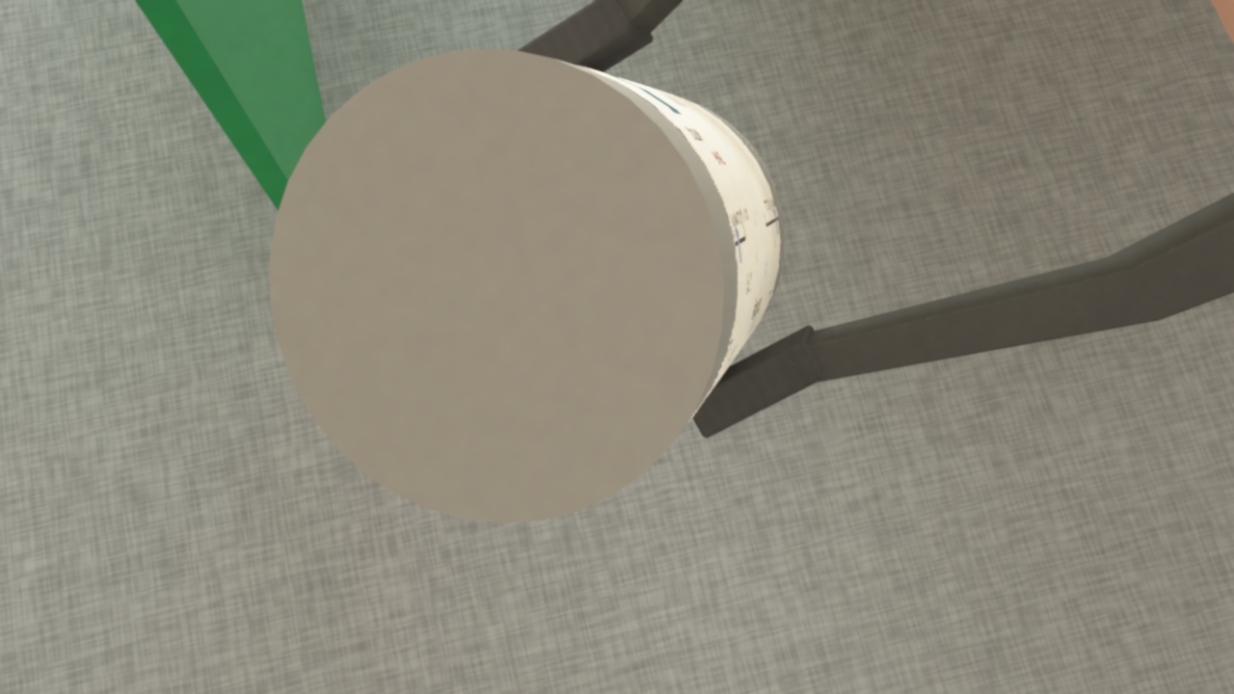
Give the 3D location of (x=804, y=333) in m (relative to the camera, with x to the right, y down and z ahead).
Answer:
(0.034, -0.002, 0.214)

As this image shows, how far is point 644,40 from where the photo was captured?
0.217 meters

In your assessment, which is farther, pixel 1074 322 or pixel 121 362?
pixel 121 362

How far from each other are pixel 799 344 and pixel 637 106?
0.074 meters

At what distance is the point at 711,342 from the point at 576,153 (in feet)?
0.095

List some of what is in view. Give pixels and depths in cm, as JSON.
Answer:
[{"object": "bottle", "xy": [518, 279], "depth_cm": 15.0}]

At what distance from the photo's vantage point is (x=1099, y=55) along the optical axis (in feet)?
3.912

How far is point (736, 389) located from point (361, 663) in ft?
2.900

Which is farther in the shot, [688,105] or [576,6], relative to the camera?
[576,6]

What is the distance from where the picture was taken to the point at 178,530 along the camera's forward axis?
104.9 centimetres

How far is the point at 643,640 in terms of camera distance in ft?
3.349

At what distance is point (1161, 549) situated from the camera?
1.044 m

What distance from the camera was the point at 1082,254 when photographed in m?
1.128

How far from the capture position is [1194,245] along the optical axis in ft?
0.617

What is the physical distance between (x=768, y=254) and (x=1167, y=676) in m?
0.973

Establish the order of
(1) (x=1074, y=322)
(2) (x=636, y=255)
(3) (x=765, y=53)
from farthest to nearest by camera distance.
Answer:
(3) (x=765, y=53) > (1) (x=1074, y=322) > (2) (x=636, y=255)

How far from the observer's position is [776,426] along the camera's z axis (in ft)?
3.535

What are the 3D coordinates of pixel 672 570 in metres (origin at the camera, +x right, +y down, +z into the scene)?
(0.049, 0.198, 1.039)
